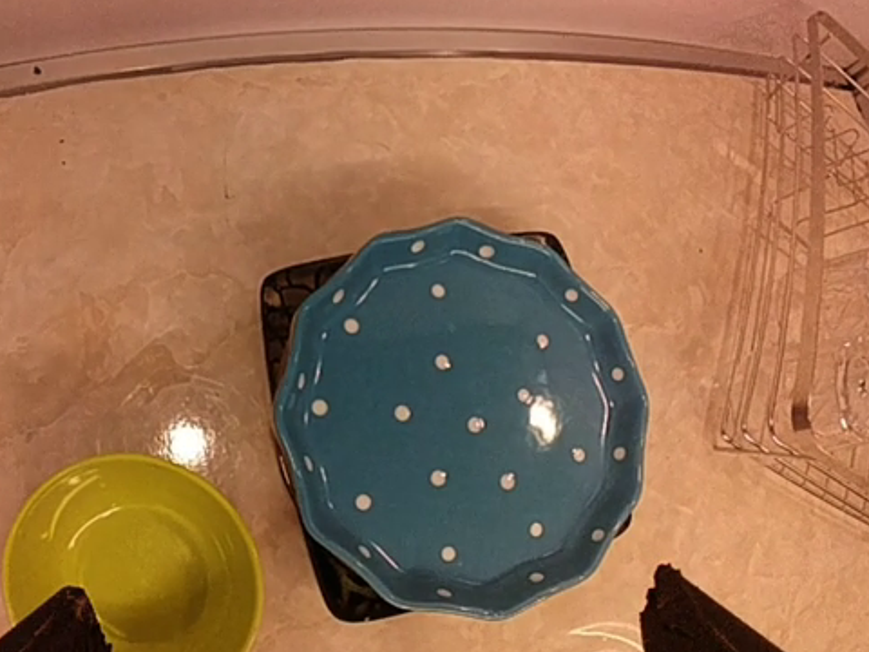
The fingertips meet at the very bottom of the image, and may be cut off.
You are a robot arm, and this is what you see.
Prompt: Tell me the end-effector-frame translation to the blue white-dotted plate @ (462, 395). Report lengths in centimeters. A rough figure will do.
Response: Right: 5 centimeters, then down: 9 centimeters, then forward: 20 centimeters

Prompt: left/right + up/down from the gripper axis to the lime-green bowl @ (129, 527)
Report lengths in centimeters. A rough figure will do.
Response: Left: 11 centimeters, then down: 13 centimeters

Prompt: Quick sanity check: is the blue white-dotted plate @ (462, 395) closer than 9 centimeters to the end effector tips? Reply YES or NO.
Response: NO

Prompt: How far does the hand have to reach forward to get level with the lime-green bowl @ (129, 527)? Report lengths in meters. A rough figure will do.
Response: 0.14 meters

